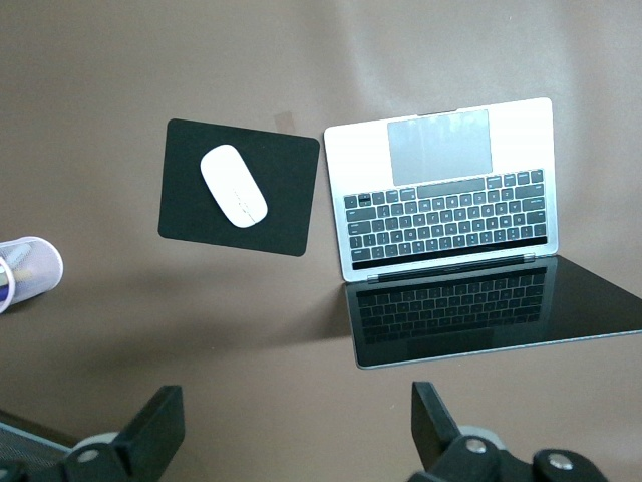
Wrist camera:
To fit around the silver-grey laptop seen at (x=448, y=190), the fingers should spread 8.2 in.
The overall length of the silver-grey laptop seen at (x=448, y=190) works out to 11.9 in.
